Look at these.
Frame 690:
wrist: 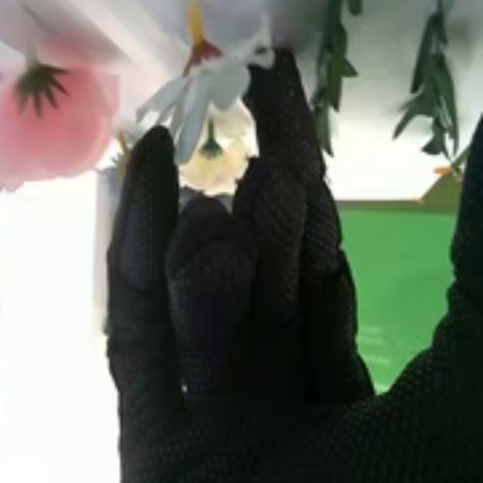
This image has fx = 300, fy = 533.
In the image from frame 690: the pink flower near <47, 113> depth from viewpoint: 4.6 in
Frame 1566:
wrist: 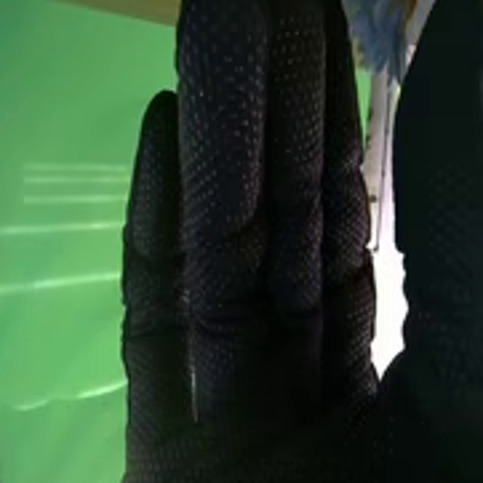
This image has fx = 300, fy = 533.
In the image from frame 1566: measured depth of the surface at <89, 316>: 44.6 in
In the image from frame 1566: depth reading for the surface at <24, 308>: 40.9 in
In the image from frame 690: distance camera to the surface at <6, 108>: 4.5 in
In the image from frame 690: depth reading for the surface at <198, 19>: 4.1 in
